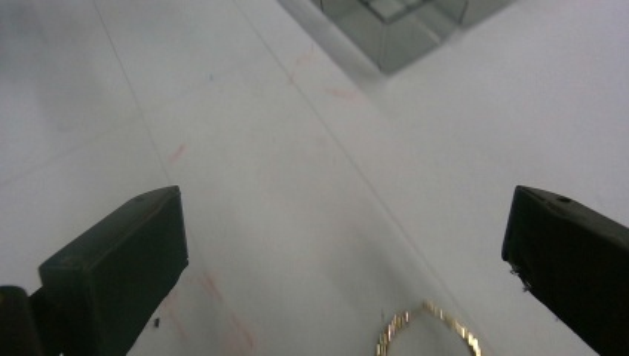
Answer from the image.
1. distance from camera to the spot at pixel (432, 116)? A rough figure will do.
0.18 m
2. Is the spot at pixel (61, 270) more than 0.02 m from where the picture was taken? (yes/no)
Yes
3. Kindly provide the distance between the spot at pixel (61, 270) and the spot at pixel (516, 279). A rough figure will do.
0.16 m
4. How far is the spot at pixel (471, 24) from me, looking through this camera? A rough figure will do.
0.21 m
